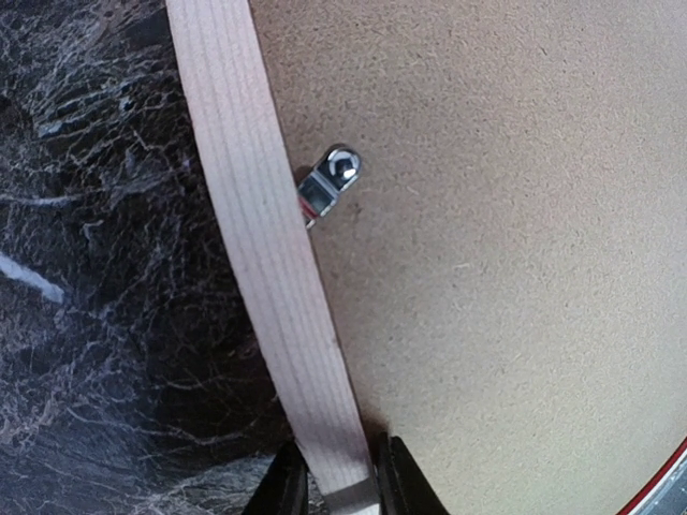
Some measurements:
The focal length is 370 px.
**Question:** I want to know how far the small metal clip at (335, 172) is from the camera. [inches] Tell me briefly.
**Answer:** Close to 3.2 inches.

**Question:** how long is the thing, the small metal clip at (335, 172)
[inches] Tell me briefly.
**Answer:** Estimated 0.7 inches.

